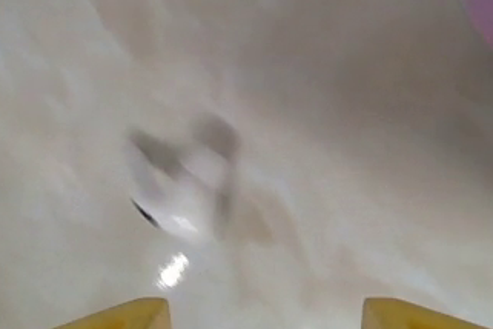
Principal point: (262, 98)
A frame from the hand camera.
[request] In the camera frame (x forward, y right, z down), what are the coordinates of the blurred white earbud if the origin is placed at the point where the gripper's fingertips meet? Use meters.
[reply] (0.063, -0.022, -0.015)
